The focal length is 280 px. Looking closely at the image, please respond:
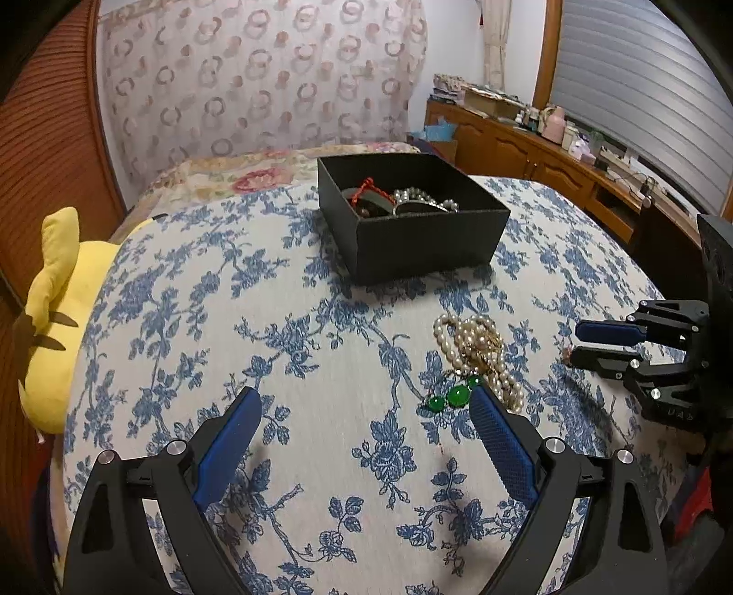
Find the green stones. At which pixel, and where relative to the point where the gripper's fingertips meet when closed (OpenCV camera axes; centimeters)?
(451, 397), offset (4.9, 1.4, 2.0)

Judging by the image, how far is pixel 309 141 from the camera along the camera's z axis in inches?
70.24

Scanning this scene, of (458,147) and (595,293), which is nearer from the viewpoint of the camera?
(595,293)

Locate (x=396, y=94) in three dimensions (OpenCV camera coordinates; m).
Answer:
(0.227, -1.637, 1.656)

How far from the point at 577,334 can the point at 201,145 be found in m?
2.191

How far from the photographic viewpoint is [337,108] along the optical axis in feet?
5.419

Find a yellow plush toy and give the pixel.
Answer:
[55,329]

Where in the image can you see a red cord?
(366, 187)

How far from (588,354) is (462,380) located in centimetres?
9.5

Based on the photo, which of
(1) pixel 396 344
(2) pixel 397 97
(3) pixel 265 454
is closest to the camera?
(3) pixel 265 454

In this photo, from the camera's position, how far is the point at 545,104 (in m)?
1.240

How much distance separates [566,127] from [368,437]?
1.871 metres

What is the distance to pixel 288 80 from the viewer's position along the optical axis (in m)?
1.379

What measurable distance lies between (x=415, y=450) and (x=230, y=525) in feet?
0.341

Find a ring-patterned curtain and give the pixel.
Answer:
[256, 73]

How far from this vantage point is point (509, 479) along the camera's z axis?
0.070 m

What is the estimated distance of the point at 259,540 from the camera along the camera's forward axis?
0.308ft

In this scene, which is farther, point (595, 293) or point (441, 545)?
point (595, 293)

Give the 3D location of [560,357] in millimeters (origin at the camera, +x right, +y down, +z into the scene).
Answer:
(146, 35, 173)

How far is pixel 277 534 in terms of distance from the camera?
9.7 centimetres

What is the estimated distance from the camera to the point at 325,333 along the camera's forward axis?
0.581 ft

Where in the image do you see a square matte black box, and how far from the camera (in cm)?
(426, 238), 18.7 cm
